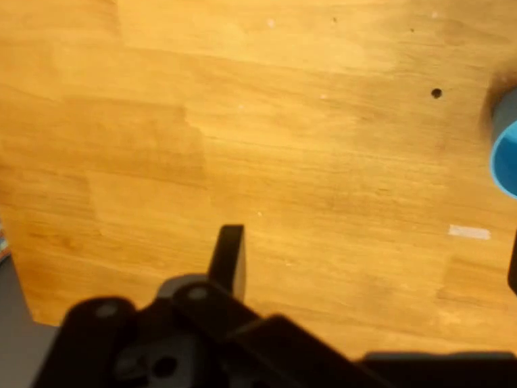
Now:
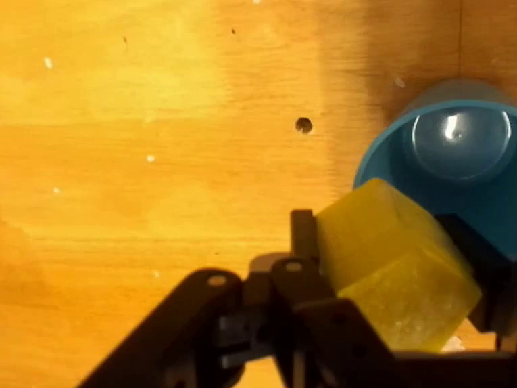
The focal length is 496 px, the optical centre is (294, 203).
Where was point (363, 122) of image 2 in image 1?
[474, 97]
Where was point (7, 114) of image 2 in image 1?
[221, 48]
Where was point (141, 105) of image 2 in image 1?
[329, 62]
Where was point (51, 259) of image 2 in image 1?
[216, 153]
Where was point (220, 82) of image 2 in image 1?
[390, 58]
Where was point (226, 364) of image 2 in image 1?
on the gripper
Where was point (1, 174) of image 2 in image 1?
[199, 88]
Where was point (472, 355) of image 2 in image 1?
on the gripper
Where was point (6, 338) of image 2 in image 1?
[151, 206]
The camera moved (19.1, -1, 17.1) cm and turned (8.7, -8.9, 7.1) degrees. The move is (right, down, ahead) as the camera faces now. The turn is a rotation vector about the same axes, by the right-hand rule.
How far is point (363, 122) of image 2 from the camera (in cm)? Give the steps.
In image 1: (474, 97)
Lens distortion: small
Corrected for the turn = (474, 97) rotated by (-8.7, 8.9, -7.1) degrees = (550, 142)
Disparity in x = 550 - 363 = 187 px
Pixels from centre = 550 - 294 = 256 px
Depth = (focal length × move right - pixels from centre × move ahead) / disparity = (496 × 19.1 - 256 × 17.1) / 187 = (9473.6 - 4377.6) / 187 = 5096 / 187 = 27.3 cm
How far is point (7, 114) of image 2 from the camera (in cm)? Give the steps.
In image 1: (221, 48)
Lens distortion: small
Corrected for the turn = (221, 48) rotated by (-8.7, 8.9, -7.1) degrees = (286, 134)
Disparity in x = 286 - 7 = 279 px
Pixels from centre = 286 - 294 = -8 px
Depth = (focal length × move right - pixels from centre × move ahead) / disparity = (496 × 19.1 - (-8) × 17.1) / 279 = (9473.6 - (-136.8)) / 279 = 9610.4 / 279 = 34.4 cm
